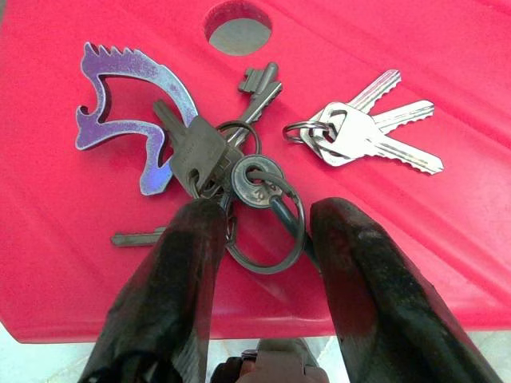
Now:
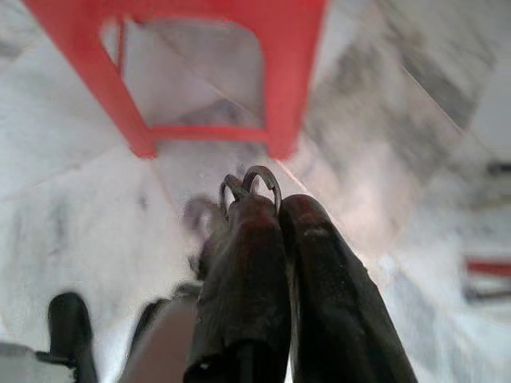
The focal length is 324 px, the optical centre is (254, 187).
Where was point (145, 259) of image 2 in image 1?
out of view
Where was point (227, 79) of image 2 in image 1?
hidden
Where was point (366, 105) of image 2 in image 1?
hidden
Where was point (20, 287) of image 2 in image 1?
out of view
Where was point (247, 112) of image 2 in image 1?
hidden
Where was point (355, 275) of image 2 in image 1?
on the gripper
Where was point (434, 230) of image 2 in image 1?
out of view
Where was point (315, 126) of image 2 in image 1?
hidden
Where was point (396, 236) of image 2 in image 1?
out of view
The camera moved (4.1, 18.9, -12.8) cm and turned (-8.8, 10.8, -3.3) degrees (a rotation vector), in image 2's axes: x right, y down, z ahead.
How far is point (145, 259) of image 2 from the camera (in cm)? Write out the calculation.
In image 1: out of view, so can't triangulate
Depth by eye ≈ 62.5 cm
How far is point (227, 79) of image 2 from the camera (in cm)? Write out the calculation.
In image 1: hidden, so can't triangulate
Depth by eye ≈ 67.5 cm
